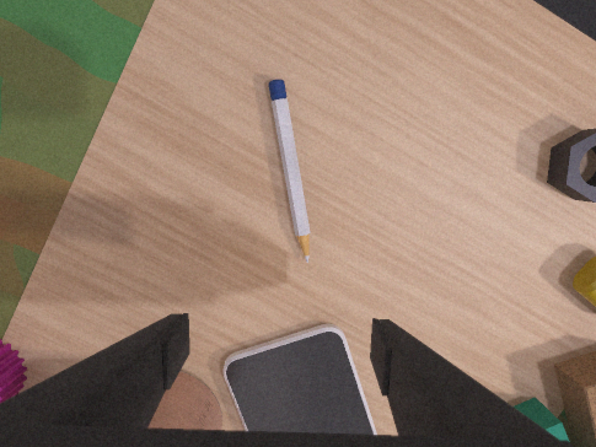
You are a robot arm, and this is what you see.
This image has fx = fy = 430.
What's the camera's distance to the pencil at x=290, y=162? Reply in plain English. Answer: Roughly 22.5 cm.
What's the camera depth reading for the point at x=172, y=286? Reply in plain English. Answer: Roughly 24.1 cm from the viewpoint.
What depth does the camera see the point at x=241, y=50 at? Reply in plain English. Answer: Around 22.4 cm.
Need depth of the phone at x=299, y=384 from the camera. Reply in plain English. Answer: The depth is 24.3 cm.
